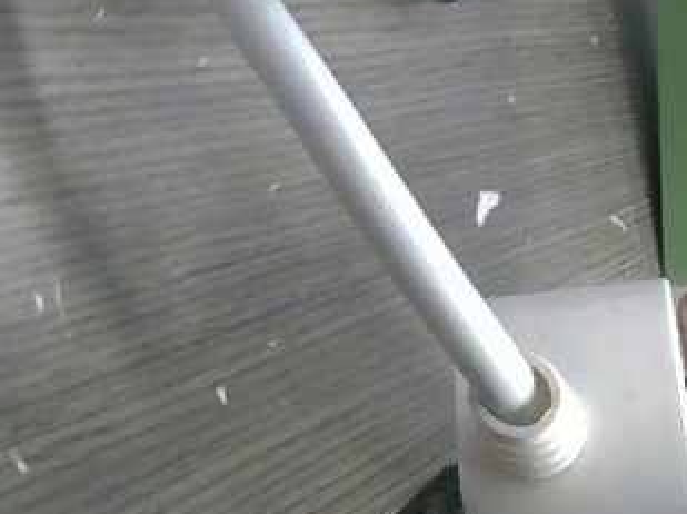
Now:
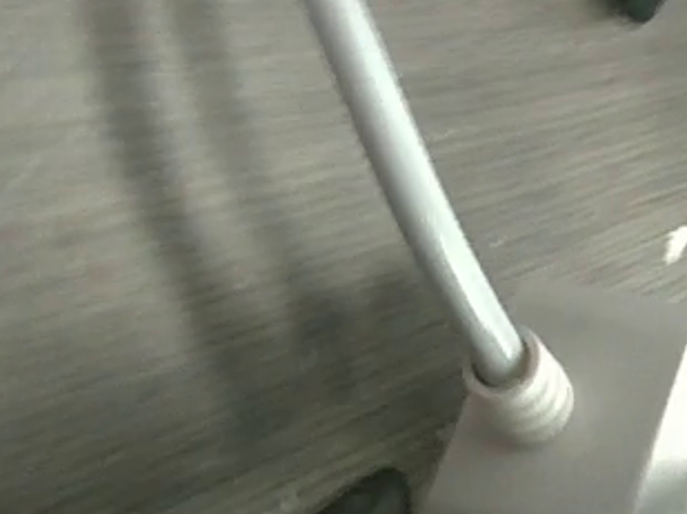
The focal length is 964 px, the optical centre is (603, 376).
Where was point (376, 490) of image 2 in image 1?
on the gripper
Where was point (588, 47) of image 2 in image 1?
out of view
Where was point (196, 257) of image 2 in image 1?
out of view
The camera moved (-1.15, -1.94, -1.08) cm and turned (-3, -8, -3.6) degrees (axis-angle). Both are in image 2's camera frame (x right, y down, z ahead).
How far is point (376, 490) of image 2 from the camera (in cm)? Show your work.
Match in image 1: it moves with the camera, so can't triangulate
Depth ≈ 13.2 cm
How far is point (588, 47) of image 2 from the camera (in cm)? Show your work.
Match in image 1: out of view, so can't triangulate
Depth ≈ 19.3 cm
